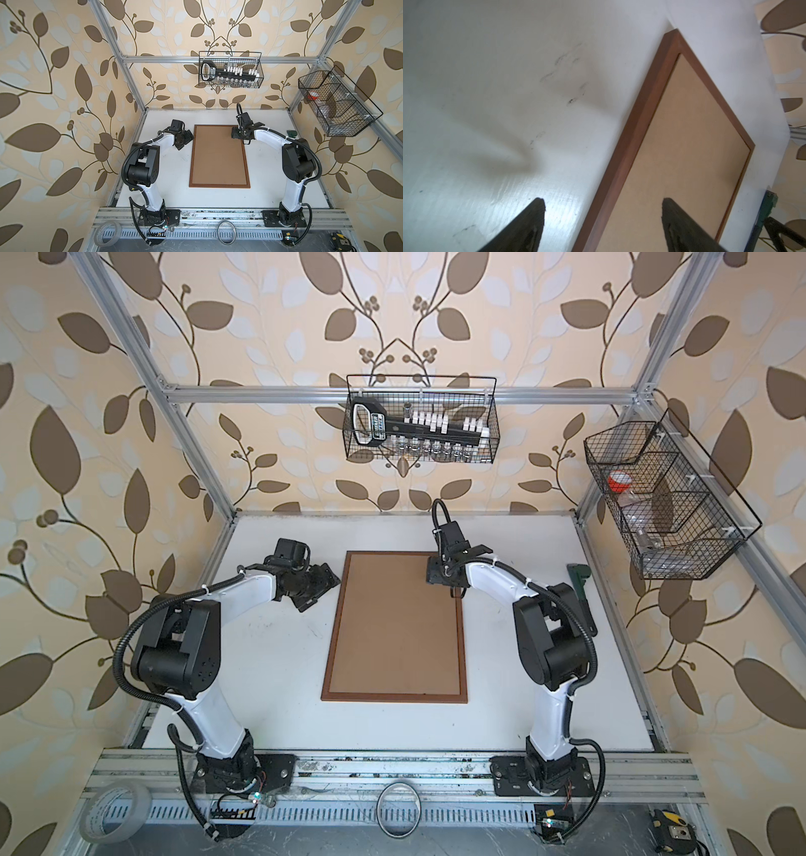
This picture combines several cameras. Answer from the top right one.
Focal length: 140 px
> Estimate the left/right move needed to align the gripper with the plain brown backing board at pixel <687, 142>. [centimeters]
11.4 to the right
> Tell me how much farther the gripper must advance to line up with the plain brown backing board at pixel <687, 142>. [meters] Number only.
0.097
